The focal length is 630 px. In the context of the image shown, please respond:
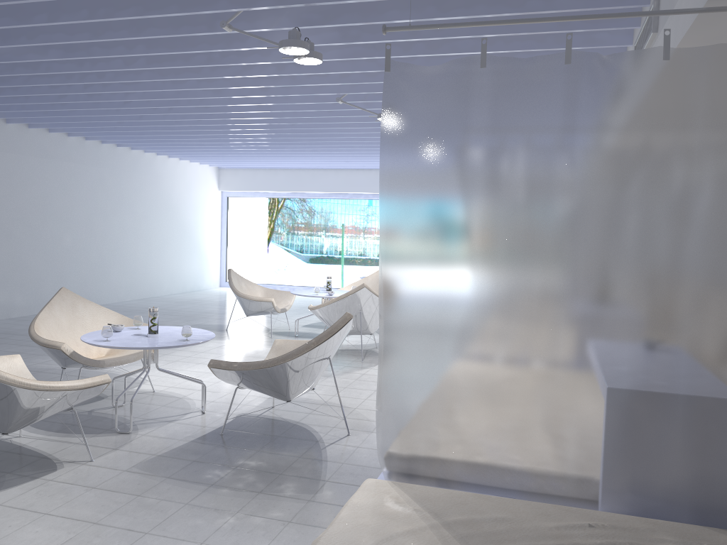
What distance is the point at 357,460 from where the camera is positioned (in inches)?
136

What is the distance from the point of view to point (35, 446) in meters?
3.50

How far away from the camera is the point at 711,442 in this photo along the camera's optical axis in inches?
79.4

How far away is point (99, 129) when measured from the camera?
27.2ft

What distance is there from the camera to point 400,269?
7.43 feet

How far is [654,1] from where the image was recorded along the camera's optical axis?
2912 mm

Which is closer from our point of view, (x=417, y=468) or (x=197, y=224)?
(x=417, y=468)

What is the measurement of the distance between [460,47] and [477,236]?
243 cm

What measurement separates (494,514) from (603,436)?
48cm

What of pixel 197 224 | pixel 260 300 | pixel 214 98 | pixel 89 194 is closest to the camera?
pixel 214 98

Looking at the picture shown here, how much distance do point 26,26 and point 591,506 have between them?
4096 millimetres

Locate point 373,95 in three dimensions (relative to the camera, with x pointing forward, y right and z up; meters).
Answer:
(5.79, 0.09, 1.63)

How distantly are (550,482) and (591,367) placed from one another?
0.42 meters

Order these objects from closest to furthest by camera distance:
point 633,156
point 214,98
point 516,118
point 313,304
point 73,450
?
point 633,156 → point 516,118 → point 73,450 → point 214,98 → point 313,304

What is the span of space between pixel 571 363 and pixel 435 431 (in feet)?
1.74

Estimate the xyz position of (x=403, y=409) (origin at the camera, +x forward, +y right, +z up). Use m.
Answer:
(2.29, 0.15, -0.50)

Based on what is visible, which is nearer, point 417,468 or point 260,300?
point 417,468

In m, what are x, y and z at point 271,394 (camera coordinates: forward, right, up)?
(3.76, -0.55, -0.73)

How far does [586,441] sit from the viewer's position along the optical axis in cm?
211

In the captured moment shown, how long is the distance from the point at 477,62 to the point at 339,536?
1579mm

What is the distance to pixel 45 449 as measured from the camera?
345 cm

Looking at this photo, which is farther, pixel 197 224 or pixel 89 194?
pixel 197 224

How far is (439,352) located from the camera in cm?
225
